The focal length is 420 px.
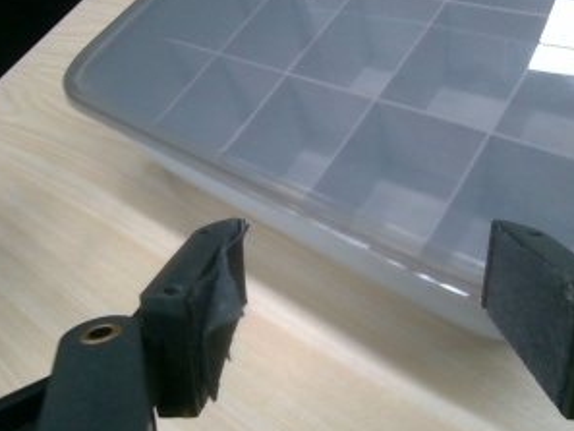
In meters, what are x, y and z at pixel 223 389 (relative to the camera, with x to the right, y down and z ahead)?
(-0.034, 0.096, 0.234)

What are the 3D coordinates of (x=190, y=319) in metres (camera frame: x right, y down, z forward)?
(-0.016, 0.017, 0.071)

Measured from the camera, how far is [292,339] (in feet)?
0.762

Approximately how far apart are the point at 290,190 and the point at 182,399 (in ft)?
0.373

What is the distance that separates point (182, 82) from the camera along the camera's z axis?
25.9 cm

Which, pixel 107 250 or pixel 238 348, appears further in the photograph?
pixel 107 250

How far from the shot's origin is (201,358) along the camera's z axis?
0.246 feet

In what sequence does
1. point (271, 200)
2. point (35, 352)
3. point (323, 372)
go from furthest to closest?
point (35, 352) → point (323, 372) → point (271, 200)

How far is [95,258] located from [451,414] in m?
0.252

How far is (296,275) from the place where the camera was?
249mm

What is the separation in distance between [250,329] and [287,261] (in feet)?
0.146

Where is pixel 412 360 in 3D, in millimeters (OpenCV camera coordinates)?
(63, 73, 205)

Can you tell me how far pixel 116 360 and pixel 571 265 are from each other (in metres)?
0.078

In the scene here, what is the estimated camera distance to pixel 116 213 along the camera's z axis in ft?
1.064

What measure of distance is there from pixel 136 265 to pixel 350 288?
151 millimetres

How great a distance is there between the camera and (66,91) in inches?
10.14

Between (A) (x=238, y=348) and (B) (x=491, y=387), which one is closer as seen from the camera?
(B) (x=491, y=387)

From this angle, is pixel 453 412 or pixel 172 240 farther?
pixel 172 240

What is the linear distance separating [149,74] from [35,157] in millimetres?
191

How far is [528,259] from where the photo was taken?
7.9 cm

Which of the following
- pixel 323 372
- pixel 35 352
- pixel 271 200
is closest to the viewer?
pixel 271 200

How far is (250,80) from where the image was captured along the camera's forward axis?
0.812ft

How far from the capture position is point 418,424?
191mm
